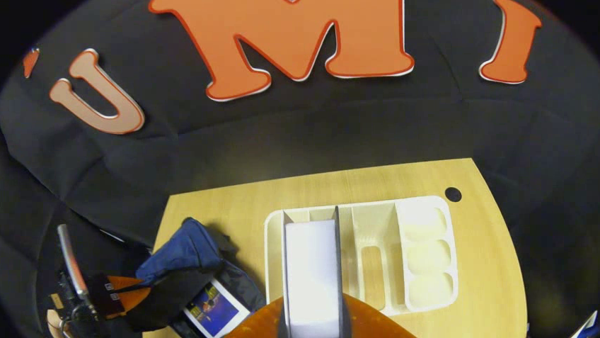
What's the camera depth reading for the spot at pixel (463, 182)?
A. 229 cm
B. 29 cm
C. 58 cm
D. 115 cm
Answer: C
Say how far the spot at pixel (318, 84) is from the spot at pixel (463, 182).
A. 55 cm
B. 25 cm
C. 12 cm
D. 5 cm
Answer: A
What distance separates the spot at pixel (492, 251) from the camera?
A. 67 cm
B. 24 cm
C. 15 cm
D. 40 cm
Answer: D
What distance separates the spot at pixel (266, 99) from the camera?
A. 42 cm
B. 79 cm
Answer: A
Of the spot at pixel (332, 115) and the spot at pixel (434, 239), which has the smaller depth?
A. the spot at pixel (332, 115)
B. the spot at pixel (434, 239)
Answer: B
